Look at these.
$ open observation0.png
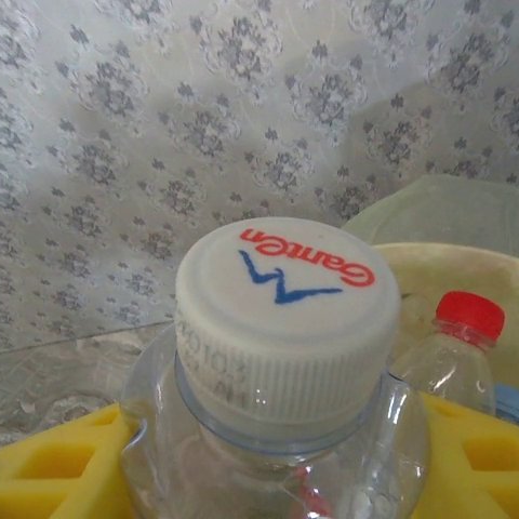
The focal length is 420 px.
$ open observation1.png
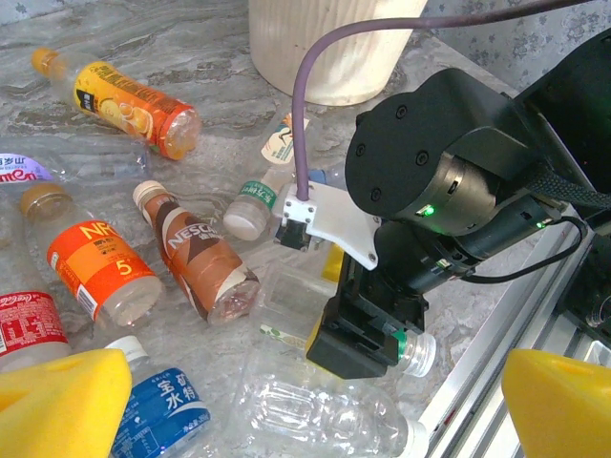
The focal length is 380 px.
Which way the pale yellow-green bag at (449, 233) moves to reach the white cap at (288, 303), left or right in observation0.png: left.
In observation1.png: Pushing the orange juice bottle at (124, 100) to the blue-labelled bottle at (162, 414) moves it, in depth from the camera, closer
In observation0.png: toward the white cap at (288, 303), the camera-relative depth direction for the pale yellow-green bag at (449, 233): closer
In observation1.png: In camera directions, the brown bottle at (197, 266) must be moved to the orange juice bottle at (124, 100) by 10cm left, 17cm up and 9cm forward.
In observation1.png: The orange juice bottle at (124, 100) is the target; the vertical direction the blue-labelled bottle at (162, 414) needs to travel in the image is up.
